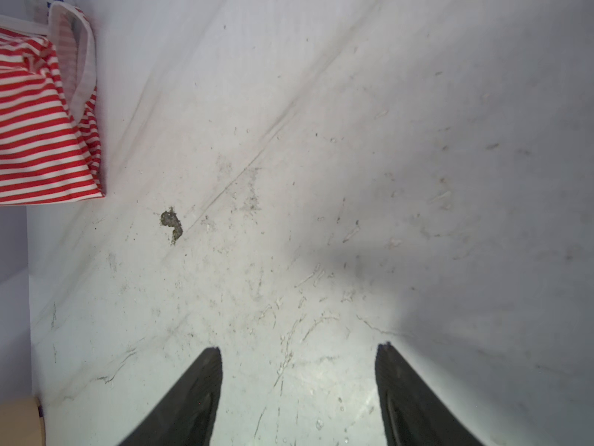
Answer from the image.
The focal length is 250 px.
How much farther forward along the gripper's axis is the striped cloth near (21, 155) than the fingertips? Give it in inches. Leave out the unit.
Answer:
7.9
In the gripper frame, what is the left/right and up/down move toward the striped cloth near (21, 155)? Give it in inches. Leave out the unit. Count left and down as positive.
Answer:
11.6, -1.0
